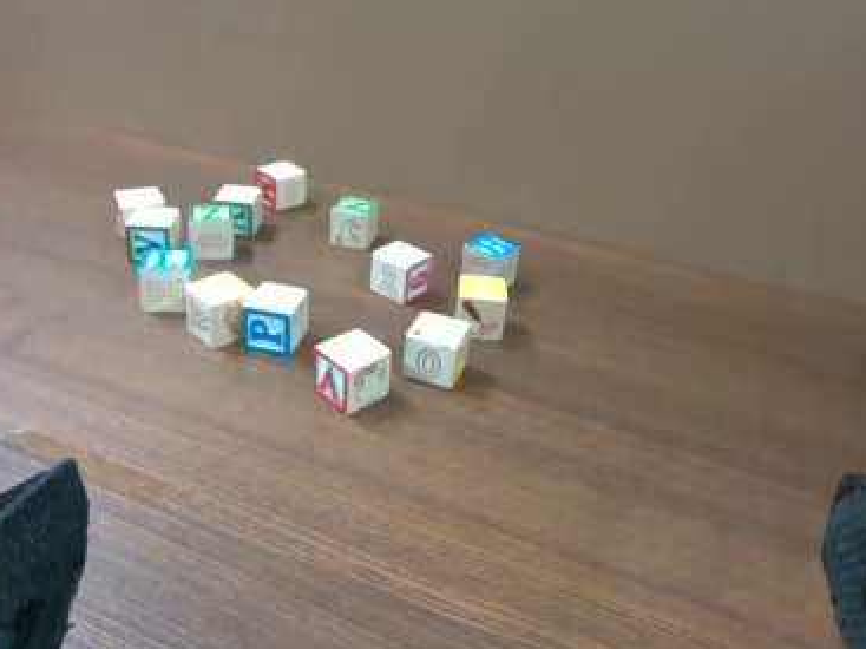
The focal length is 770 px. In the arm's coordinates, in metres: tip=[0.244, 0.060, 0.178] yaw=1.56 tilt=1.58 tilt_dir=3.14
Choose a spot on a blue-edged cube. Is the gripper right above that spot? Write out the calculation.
Blue-edged cube: at (163, 263)
Going straight down, the gripper lands: below the image
Gap right in the image ≈ -0.167 m
Gap up in the image ≈ 0.345 m
Image right, in the arm's axes = (cos(yaw), sin(yaw)) = (cos(1.56), sin(1.56)) = (0.011, 1.000)
Image up, in the arm's axes = (-sin(yaw), cos(yaw)) = (-1.000, 0.011)
Move = gap right * image right + gap up * image up = -0.167 * (0.011, 1.000) + 0.345 * (-1.000, 0.011) = (-0.347, -0.163) m
Goal = tip + move = (0.244, 0.060) + (-0.347, -0.163) = (-0.103, -0.103) m
Length of the move = sqrt((-0.347)^2 + (-0.163)^2) = 0.383 m
Lined up (within 0.02 m)? 0.383 >= 0.02, so no
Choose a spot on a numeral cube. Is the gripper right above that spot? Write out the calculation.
Numeral cube: at (352, 376)
Going straight down, the gripper lands: below the image
Gap right in the image ≈ -0.038 m
Gap up in the image ≈ 0.254 m
Image right, in the arm's axes = (cos(yaw), sin(yaw)) = (cos(1.56), sin(1.56)) = (0.011, 1.000)
Image up, in the arm's axes = (-sin(yaw), cos(yaw)) = (-1.000, 0.011)
Move = gap right * image right + gap up * image up = -0.038 * (0.011, 1.000) + 0.254 * (-1.000, 0.011) = (-0.254, -0.035) m
Goal = tip + move = (0.244, 0.060) + (-0.254, -0.035) = (-0.010, 0.025) m
Length of the move = sqrt((-0.254)^2 + (-0.035)^2) = 0.256 m
Lined up (within 0.02 m)? 0.256 >= 0.02, so no
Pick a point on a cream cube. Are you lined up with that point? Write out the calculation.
Cream cube: at (435, 350)
Going straight down, the gripper lands: below the image
Gap right in the image ≈ 0.003 m
Gap up in the image ≈ 0.286 m
Image right, in the arm's axes = (cos(yaw), sin(yaw)) = (cos(1.56), sin(1.56)) = (0.011, 1.000)
Image up, in the arm's axes = (-sin(yaw), cos(yaw)) = (-1.000, 0.011)
Move = gap right * image right + gap up * image up = 0.003 * (0.011, 1.000) + 0.286 * (-1.000, 0.011) = (-0.286, 0.006) m
Goal = tip + move = (0.244, 0.060) + (-0.286, 0.006) = (-0.042, 0.066) m
Length of the move = sqrt((-0.286)^2 + 0.006^2) = 0.286 m
Lined up (within 0.02 m)? 0.286 >= 0.02, so no
